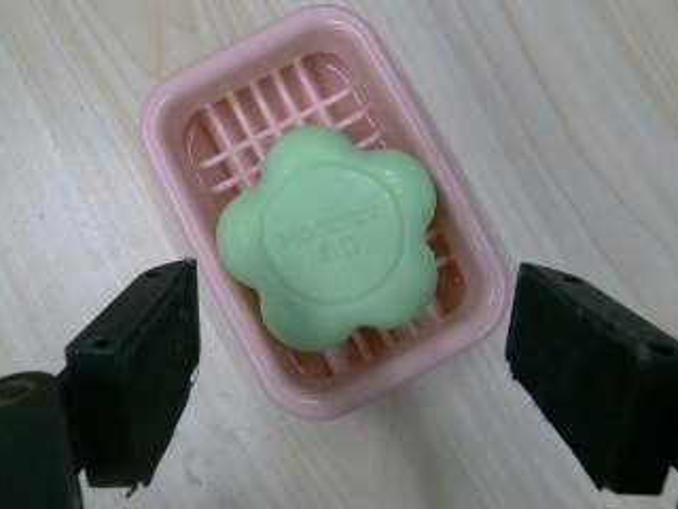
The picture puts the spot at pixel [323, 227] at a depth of 12 cm.
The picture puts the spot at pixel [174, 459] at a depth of 17 cm.
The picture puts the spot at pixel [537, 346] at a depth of 9 cm.
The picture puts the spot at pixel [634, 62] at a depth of 19 cm.
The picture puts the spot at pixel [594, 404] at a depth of 8 cm.
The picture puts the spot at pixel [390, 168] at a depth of 13 cm.
